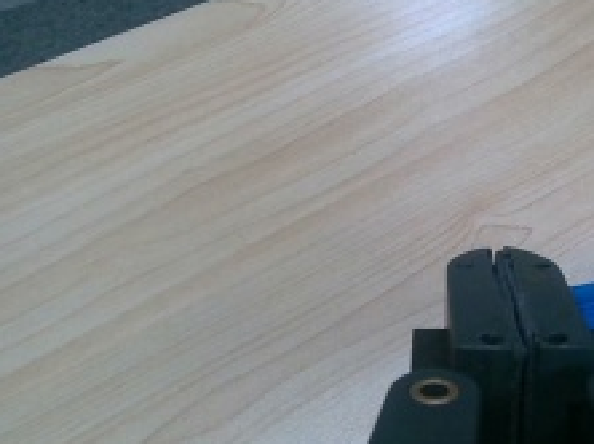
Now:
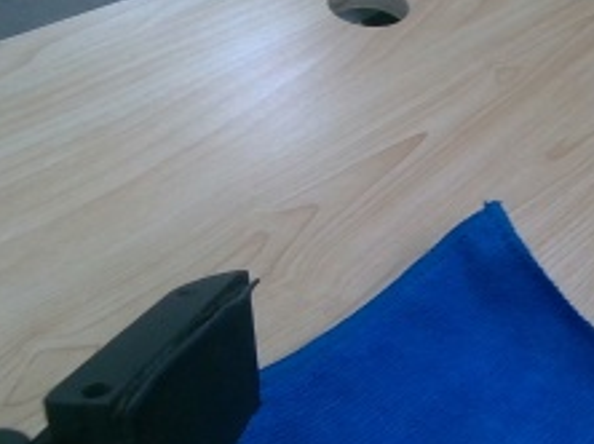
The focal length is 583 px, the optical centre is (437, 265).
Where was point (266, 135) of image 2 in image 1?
out of view
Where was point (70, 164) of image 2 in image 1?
[475, 58]
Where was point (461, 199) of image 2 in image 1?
out of view
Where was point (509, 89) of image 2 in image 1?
out of view
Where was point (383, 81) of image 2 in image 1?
out of view
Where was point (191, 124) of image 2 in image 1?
[572, 31]
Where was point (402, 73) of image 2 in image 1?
out of view
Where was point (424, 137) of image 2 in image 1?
out of view
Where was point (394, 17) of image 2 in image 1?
out of view
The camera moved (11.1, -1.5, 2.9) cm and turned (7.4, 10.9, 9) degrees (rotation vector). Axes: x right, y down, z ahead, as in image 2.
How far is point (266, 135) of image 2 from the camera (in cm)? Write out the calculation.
In image 1: out of view, so can't triangulate
Depth by eye ≈ 27.5 cm
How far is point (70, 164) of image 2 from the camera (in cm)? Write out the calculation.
In image 1: (475, 58)
Lens distortion: small
With the camera's turn undone = (475, 58) rotated by (-7.4, -10.9, -9) degrees = (338, 143)
Parallax in x = 338 - 70 = 268 px
Pixels from centre = 338 - 437 = -99 px
Depth = (focal length · move right - pixels from centre · move ahead) / parallax = (583 · 11.1 - (-99) · 2.9) / 268 = (6471.3 - (-287.1)) / 268 = 6758.4 / 268 = 25.2 cm
